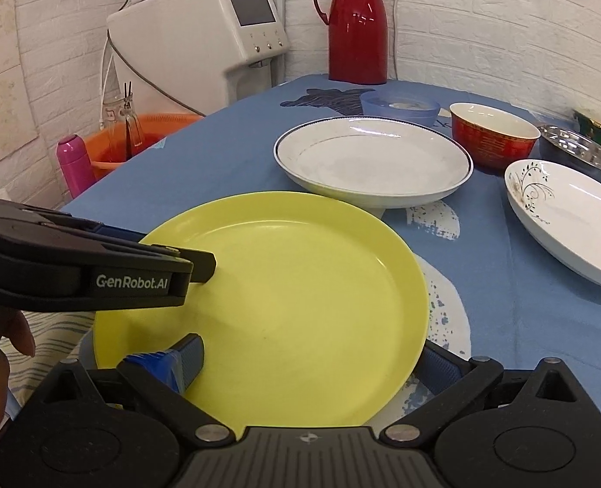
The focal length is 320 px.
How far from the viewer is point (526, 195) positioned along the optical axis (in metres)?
0.242

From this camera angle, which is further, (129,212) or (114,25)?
(114,25)

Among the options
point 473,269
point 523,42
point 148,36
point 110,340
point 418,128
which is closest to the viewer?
point 110,340

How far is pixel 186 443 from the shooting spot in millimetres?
53

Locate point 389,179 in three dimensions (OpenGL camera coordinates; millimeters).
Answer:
(78, 57, -273)

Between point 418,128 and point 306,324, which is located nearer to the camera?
point 306,324

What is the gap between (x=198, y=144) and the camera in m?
0.380

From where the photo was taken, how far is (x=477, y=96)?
62.2 centimetres

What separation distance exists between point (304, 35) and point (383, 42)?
22.9cm

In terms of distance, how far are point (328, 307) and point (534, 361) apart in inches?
4.69

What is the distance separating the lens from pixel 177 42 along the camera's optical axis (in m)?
0.612

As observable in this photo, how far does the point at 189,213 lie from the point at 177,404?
0.479 feet

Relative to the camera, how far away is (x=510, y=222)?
0.228 meters

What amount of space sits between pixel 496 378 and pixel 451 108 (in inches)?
12.43

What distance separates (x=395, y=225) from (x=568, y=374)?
0.574ft

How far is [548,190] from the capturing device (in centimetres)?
25.1

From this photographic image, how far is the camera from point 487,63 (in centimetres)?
58.0

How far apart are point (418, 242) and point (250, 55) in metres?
0.594

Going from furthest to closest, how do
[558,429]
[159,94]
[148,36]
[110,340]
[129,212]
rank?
[159,94]
[148,36]
[129,212]
[110,340]
[558,429]

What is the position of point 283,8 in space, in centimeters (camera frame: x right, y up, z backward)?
(-4.8, 61.8, -68.8)

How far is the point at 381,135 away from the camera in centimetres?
32.8

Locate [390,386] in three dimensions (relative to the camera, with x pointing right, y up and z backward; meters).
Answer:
(0.034, -0.054, -0.112)

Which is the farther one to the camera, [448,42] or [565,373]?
[448,42]
